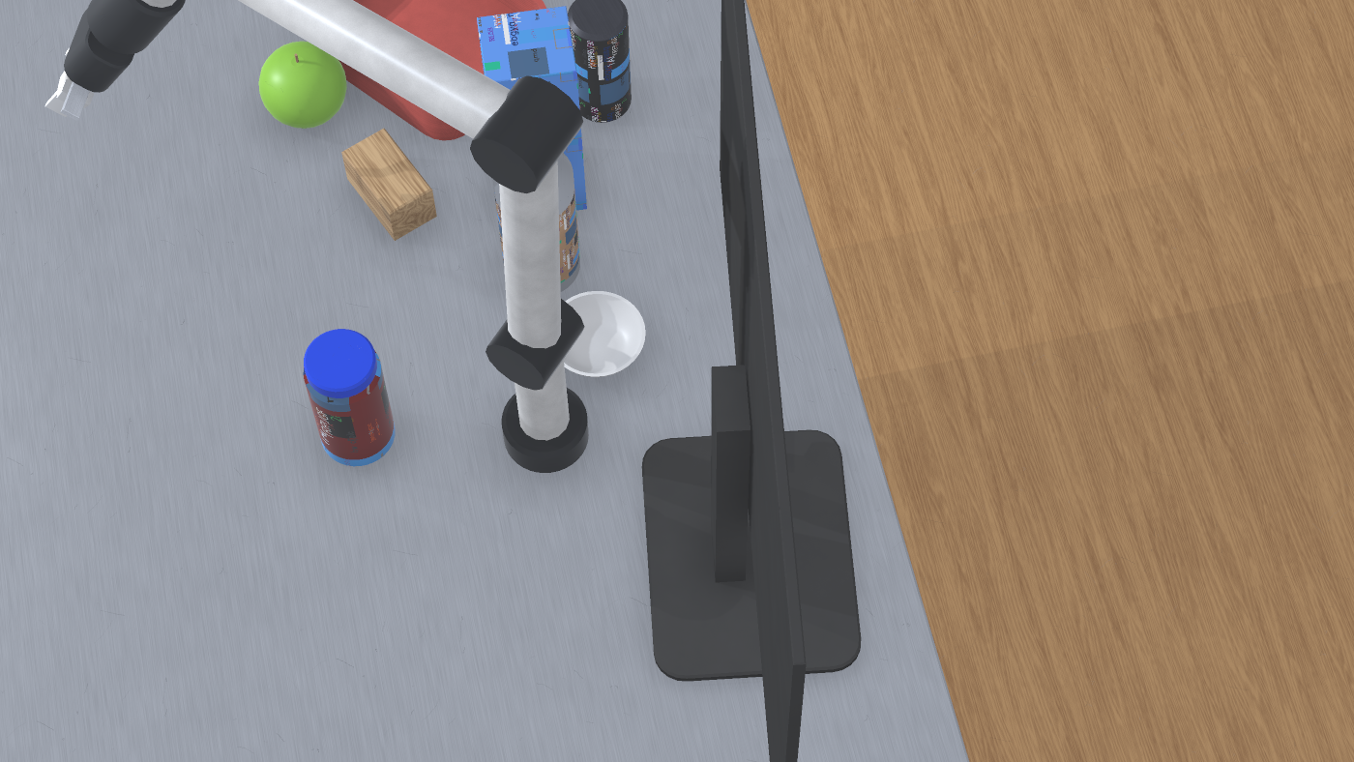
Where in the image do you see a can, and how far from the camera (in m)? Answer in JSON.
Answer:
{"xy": [602, 58], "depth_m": 2.304}

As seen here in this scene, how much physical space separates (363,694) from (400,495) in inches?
7.14

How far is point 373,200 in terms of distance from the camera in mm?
2322

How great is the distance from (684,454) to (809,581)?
157 millimetres

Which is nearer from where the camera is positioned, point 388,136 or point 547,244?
point 547,244

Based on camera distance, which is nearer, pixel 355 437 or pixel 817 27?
pixel 355 437

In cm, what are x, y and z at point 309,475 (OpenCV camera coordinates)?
(-31.2, 8.0, 222.7)

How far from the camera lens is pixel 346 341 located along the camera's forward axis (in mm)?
2132

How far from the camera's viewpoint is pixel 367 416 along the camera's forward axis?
2.157 m

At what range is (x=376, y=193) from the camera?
7.566 feet

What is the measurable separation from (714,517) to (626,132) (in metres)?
0.453

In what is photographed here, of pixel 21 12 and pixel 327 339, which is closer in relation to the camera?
pixel 327 339

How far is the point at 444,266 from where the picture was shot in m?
2.325

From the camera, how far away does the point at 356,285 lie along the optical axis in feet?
7.599

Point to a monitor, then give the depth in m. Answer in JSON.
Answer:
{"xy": [753, 475], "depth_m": 1.951}

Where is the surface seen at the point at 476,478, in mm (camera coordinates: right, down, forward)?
(-170, 82, 2224)

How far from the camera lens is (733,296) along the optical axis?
6.915 ft

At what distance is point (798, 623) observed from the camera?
1.618m

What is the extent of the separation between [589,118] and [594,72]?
0.076 metres
